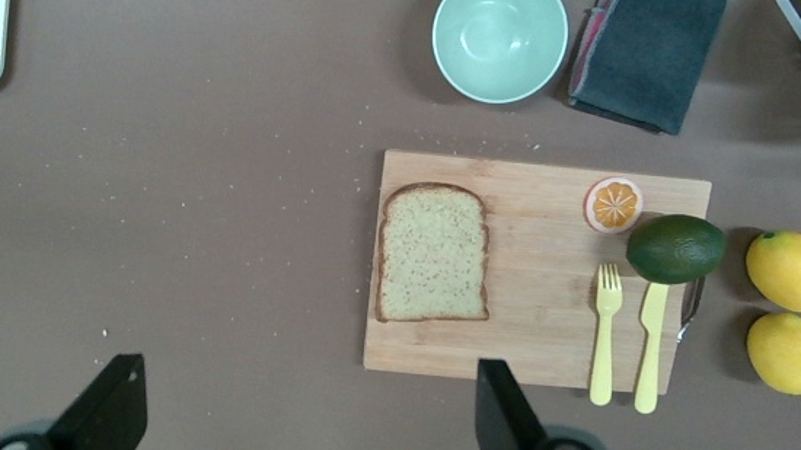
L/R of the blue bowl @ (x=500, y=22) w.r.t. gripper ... right
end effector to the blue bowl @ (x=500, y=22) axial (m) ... 0.389
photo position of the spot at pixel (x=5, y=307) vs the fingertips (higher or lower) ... higher
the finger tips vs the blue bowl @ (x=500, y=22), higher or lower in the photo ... lower
